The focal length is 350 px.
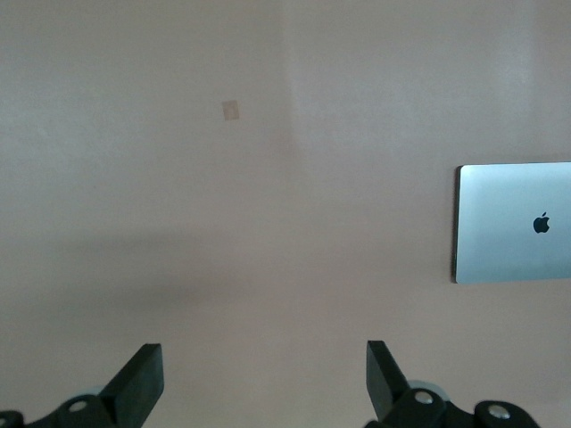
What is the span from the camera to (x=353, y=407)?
2.113 ft

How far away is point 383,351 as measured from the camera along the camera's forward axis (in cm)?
13.6

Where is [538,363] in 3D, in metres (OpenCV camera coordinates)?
(0.479, 0.279, 0.656)

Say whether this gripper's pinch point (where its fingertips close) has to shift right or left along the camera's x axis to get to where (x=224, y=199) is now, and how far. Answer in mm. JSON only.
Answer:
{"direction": "left", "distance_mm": 95}

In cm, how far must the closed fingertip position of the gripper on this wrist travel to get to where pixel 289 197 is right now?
42.5

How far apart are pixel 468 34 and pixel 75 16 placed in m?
0.615

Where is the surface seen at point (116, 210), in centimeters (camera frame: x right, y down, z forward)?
(-28.1, -1.1, 56.2)

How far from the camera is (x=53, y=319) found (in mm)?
582

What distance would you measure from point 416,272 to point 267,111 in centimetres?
37.9

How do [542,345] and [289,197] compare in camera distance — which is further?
[542,345]

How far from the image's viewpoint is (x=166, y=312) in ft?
1.945

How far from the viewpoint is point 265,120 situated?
557mm

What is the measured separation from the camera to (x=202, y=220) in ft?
1.883

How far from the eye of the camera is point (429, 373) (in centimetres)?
64.4

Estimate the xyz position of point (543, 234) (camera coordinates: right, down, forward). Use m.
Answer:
(0.456, 0.029, 0.611)

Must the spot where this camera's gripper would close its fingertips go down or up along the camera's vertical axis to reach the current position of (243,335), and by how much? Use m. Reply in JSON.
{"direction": "down", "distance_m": 0.146}

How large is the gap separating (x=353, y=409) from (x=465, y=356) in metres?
0.232

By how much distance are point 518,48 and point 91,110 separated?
27.47 inches

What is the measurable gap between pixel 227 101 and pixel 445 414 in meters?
0.530

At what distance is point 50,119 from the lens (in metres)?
0.535

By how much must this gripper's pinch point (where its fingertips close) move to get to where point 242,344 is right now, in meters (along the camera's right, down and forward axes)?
(-0.071, 0.163, 0.447)

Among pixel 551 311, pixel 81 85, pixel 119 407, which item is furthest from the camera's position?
pixel 551 311

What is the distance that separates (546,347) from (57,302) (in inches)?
35.03

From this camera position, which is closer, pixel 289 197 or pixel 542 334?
pixel 289 197

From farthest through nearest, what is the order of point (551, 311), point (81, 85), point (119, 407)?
point (551, 311) > point (81, 85) > point (119, 407)

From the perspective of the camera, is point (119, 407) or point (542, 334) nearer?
point (119, 407)

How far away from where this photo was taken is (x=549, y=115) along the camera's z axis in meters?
0.585
